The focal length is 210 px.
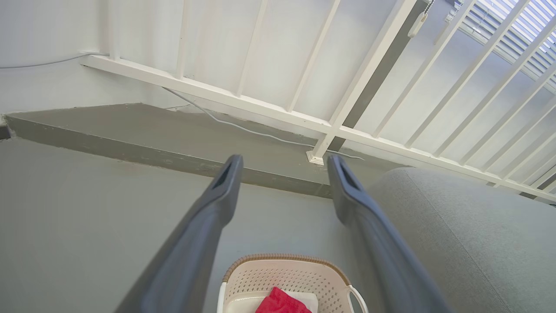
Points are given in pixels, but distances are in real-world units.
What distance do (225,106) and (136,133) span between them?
0.400 metres

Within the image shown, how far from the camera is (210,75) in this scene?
2.962ft

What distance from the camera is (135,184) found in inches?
24.16

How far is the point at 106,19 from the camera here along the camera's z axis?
0.552 m

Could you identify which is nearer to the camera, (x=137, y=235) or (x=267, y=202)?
(x=137, y=235)

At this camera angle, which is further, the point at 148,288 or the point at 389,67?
the point at 389,67

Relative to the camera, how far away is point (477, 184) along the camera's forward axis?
2.096 ft

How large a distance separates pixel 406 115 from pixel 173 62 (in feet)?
3.589

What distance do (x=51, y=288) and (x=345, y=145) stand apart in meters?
1.130

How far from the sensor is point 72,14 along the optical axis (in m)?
0.504

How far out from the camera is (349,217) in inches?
3.14

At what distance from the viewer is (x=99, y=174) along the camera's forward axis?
59.4cm

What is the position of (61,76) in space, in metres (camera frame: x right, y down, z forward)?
(-0.614, -0.208, 0.571)

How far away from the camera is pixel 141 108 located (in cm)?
77.6

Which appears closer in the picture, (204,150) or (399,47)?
(204,150)

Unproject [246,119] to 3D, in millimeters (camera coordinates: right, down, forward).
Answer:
(-150, -147, 1015)

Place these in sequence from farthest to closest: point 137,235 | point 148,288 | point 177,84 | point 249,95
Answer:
point 249,95, point 177,84, point 137,235, point 148,288

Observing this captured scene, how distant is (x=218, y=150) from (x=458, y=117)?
120.9 cm

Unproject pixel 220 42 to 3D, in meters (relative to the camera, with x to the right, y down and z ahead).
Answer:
(-0.228, -0.422, 0.829)

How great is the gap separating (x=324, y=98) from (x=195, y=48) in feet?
1.967

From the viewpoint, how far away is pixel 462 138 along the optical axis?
3.538 ft

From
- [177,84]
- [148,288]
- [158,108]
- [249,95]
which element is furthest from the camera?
[249,95]

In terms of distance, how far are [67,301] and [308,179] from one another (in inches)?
27.45
